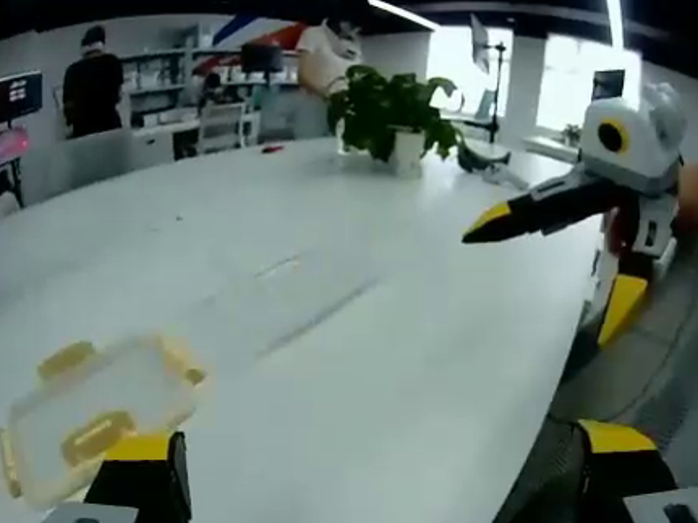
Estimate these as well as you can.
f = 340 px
> Which of these is closer to the viewer: the spot at pixel (120, 311) or the spot at pixel (214, 267)?
A: the spot at pixel (120, 311)
B: the spot at pixel (214, 267)
A: the spot at pixel (120, 311)
> Which of these is closer to the viewer: the spot at pixel (97, 339) or the spot at pixel (412, 57)?
A: the spot at pixel (412, 57)
B: the spot at pixel (97, 339)
B: the spot at pixel (97, 339)
> Which of these is closer to the viewer: the spot at pixel (274, 305) or the spot at pixel (290, 475)?
A: the spot at pixel (274, 305)
B: the spot at pixel (290, 475)
B: the spot at pixel (290, 475)
